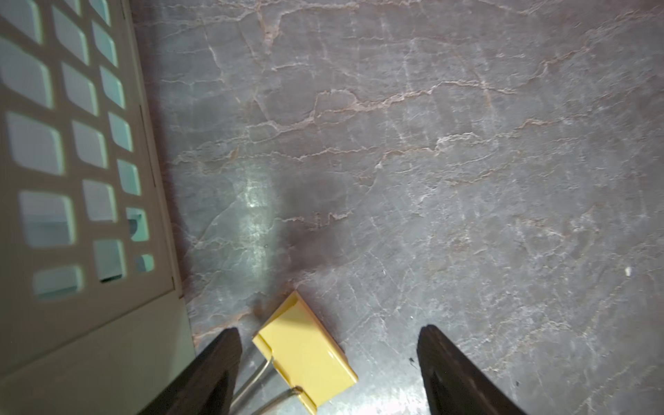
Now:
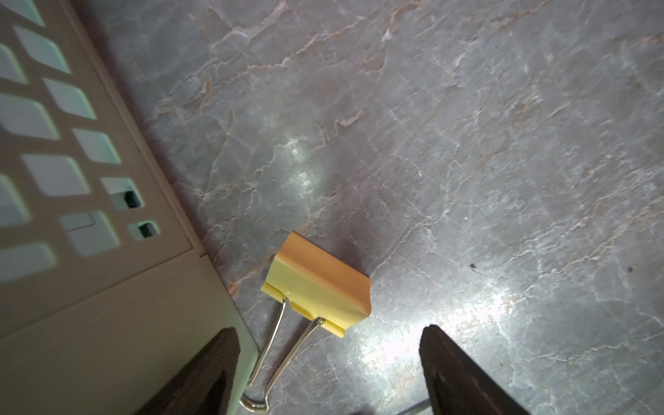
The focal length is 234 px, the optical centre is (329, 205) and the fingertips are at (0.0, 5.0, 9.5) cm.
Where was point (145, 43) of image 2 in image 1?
[190, 103]
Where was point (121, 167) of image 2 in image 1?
[140, 199]
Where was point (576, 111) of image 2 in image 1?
[490, 255]
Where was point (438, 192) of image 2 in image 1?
[395, 290]
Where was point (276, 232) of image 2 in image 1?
[254, 294]
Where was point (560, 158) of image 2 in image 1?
[478, 285]
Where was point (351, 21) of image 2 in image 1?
[356, 147]
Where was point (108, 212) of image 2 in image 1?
[124, 242]
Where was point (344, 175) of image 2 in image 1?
[327, 257]
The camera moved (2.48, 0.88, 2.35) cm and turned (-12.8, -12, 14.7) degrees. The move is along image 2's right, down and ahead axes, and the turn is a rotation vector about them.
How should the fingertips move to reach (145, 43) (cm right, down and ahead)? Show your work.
Match in image 1: (190, 103)
Lens distortion: small
Without the rotation = (190, 103) rotated by (12.8, 12, -14.7) degrees = (212, 84)
Parallax in x = 212 - 145 = 67 px
Pixels from centre = 212 - 329 = -117 px
Depth = (focal length * move right - pixels from centre * move ahead) / parallax = (234 * 2.48 - (-117) * 2.35) / 67 = (580.32 - (-274.95)) / 67 = 855.27 / 67 = 12.8 cm
Right of the camera ~ -10.1 cm
Down from the camera ~ -8.4 cm
Offset = (right, down, depth) - fingertips = (-10.1, -8.4, 12.8) - (0.0, 5.0, 9.5) = (-10.1, -13.4, 3.3) cm
Is that point where the fingertips would close? no
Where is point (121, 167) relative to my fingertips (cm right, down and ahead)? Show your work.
Match in image 1: (140, 199)
Lens distortion: small
Without the rotation = (140, 199) rotated by (12.8, 12, -14.7) degrees = (206, 187)
Parallax in x = 206 - 121 = 85 px
Pixels from centre = 206 - 329 = -123 px
Depth = (focal length * move right - pixels from centre * move ahead) / parallax = (234 * 2.48 - (-123) * 2.35) / 85 = (580.32 - (-289.05)) / 85 = 869.37 / 85 = 10.2 cm
Right of the camera = (x - centre x) * depth / focal length = (121 - 329) * 10.2 / 234 = -9.1 cm
Down from the camera = (y - centre y) * depth / focal length = (167 - 205) * 10.2 / 234 = -1.7 cm
Offset = (right, down, depth) - fingertips = (-9.1, -1.7, 10.2) - (0.0, 5.0, 9.5) = (-9.1, -6.7, 0.7) cm
Is that point where the fingertips would close? no
